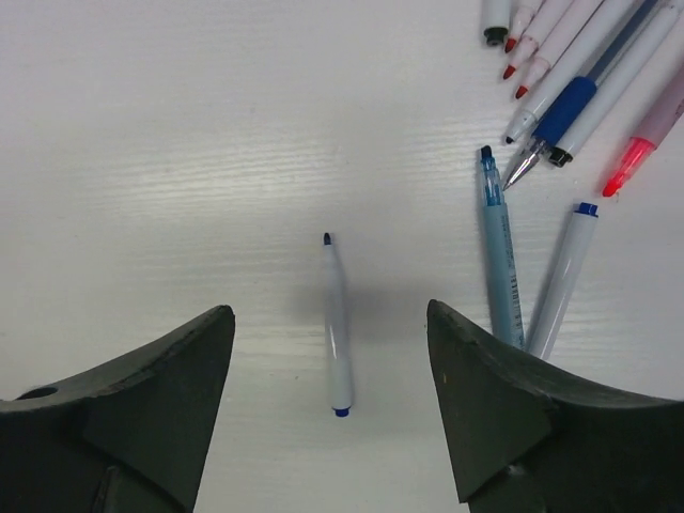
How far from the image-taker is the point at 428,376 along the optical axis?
7.97 inches

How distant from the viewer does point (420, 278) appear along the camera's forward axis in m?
0.20

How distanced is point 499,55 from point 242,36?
0.373 feet

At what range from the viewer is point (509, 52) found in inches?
7.09

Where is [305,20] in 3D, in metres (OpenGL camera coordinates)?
(-0.017, 0.105, -0.185)

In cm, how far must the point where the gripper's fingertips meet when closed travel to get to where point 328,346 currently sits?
6.0

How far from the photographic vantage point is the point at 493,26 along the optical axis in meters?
0.17

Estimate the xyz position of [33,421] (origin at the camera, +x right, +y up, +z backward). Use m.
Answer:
(-0.041, -0.021, -0.055)

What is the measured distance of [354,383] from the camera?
20.6 centimetres

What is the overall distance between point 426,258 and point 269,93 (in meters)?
0.10

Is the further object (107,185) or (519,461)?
(107,185)

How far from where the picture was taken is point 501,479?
82 mm

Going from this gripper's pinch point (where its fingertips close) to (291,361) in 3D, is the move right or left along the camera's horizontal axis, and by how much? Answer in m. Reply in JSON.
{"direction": "left", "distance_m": 0.021}

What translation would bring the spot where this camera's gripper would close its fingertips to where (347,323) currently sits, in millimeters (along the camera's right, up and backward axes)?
(7, -11, -53)

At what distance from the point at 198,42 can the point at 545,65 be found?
153 mm

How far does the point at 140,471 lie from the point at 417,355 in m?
0.14

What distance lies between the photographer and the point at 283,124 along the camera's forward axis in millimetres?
192

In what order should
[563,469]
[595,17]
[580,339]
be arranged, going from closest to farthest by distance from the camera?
[563,469] < [595,17] < [580,339]

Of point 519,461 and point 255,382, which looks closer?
point 519,461

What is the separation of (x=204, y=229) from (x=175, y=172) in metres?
0.03

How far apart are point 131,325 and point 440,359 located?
15.9cm

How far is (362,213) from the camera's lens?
0.19 m

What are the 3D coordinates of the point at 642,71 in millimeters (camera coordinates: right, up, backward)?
(127, 80, -177)

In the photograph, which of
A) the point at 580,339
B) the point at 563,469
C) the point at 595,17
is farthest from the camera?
the point at 580,339

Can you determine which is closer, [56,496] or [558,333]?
[56,496]

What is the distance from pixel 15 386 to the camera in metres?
0.22

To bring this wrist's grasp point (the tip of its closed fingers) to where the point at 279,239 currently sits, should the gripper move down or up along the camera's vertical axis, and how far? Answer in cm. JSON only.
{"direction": "up", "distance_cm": 2.8}
